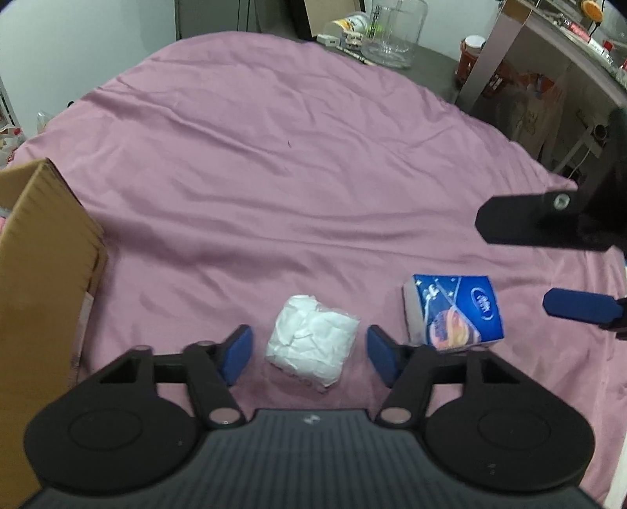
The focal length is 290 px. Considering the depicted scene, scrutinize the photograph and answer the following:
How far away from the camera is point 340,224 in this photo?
8.53 inches

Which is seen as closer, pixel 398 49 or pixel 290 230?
pixel 290 230

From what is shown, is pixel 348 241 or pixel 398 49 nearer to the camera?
pixel 348 241

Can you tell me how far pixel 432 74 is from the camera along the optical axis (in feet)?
1.650

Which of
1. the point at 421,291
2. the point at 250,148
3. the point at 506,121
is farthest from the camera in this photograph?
the point at 506,121

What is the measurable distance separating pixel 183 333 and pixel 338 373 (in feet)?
0.309

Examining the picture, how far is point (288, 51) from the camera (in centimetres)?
36.8

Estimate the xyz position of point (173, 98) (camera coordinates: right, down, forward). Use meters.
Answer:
(-0.164, -0.195, 0.282)

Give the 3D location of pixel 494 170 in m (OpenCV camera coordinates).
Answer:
(0.212, -0.104, 0.276)

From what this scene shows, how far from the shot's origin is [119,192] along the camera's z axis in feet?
0.679

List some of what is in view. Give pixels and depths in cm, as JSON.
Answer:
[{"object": "white tissue wad", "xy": [312, 349], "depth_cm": 13.0}, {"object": "pink sheet", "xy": [294, 176], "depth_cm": 23.8}]

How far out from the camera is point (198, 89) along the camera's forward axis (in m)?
0.296

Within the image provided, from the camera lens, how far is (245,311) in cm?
17.0

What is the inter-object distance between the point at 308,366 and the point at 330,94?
31.4 centimetres

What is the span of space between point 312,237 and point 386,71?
338mm

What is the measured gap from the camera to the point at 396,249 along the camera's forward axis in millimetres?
211

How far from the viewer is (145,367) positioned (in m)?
0.075

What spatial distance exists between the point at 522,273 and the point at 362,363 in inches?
7.02
